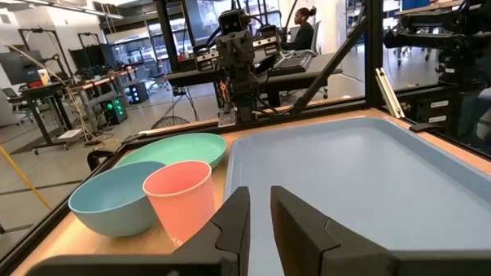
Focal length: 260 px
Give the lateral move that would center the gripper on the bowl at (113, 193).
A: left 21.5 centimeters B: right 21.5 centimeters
A
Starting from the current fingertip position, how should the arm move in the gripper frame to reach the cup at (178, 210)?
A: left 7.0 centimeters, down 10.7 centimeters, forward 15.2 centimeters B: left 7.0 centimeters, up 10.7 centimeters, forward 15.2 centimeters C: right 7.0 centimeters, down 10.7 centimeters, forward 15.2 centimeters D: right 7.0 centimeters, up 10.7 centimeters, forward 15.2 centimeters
A
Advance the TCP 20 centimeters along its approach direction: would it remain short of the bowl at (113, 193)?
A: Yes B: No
A
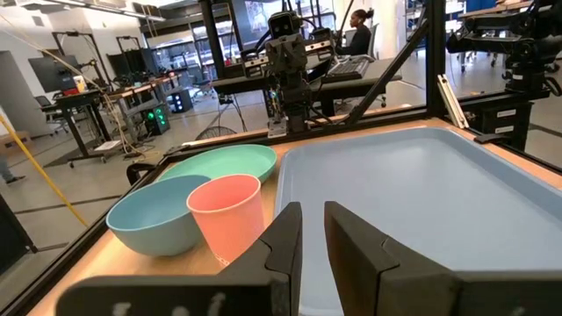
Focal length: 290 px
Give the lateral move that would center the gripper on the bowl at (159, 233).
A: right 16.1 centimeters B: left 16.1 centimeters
B
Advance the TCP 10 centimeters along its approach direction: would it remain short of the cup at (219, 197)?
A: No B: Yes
B
